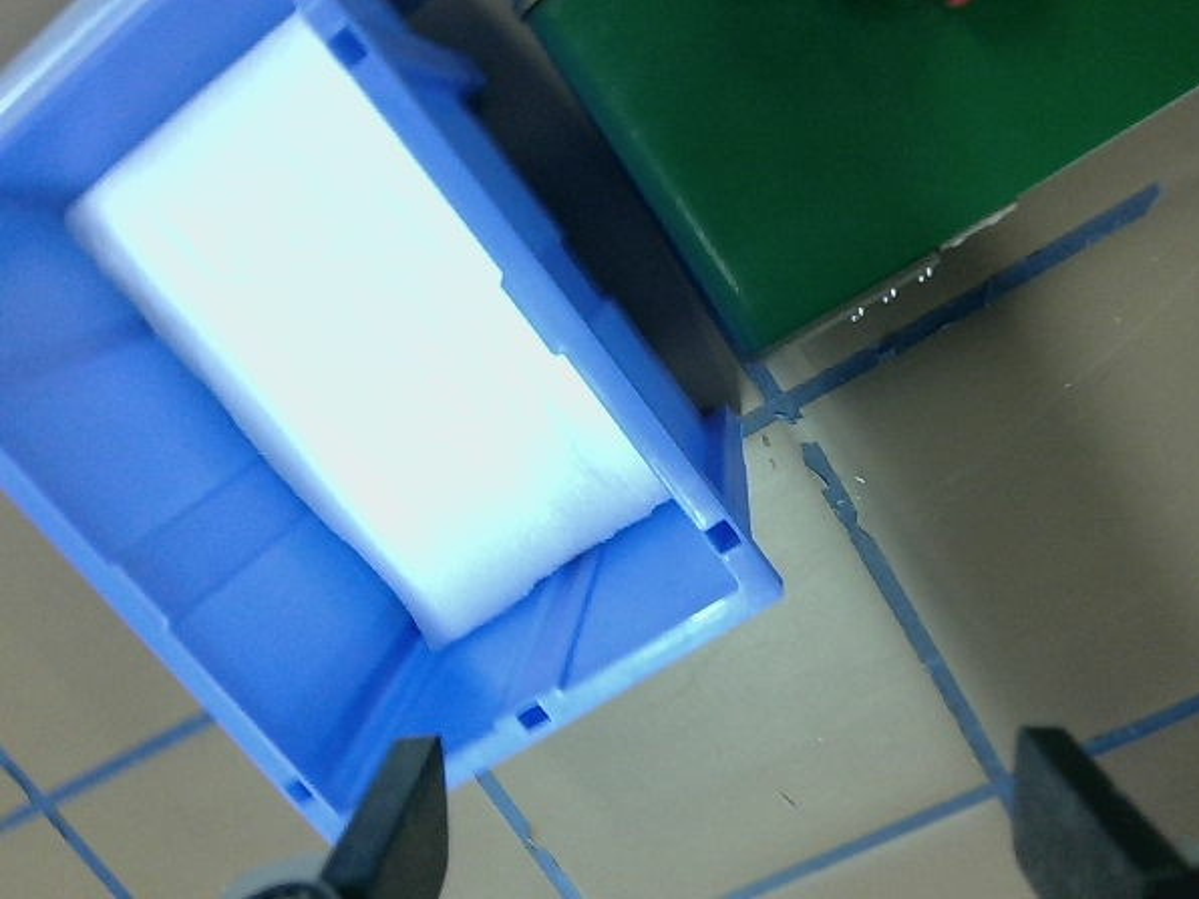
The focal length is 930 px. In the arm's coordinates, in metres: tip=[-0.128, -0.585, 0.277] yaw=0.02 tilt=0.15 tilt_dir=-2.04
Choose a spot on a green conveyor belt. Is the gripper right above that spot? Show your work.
Green conveyor belt: pixel (815, 125)
Spot straight below the gripper: (722, 397)
Error right in the picture ≈ 0.033 m
Error up in the picture ≈ 0.113 m
Picture right, in the arm's axes = (cos(yaw), sin(yaw)) = (cos(0.02), sin(0.02)) = (1.000, 0.020)
Picture up, in the arm's axes = (-sin(yaw), cos(yaw)) = (-0.020, 1.000)
Move = error right × picture right + error up × picture up = 0.033 × (1.000, 0.020) + 0.113 × (-0.020, 1.000) = (0.031, 0.114) m
Goal = tip + move = (-0.128, -0.585) + (0.031, 0.114) = (-0.097, -0.471) m
Distance to move = √(0.031² + 0.114²) = 0.118 m
Lined up (within 0.02 m)? 0.118 ≥ 0.02, so no
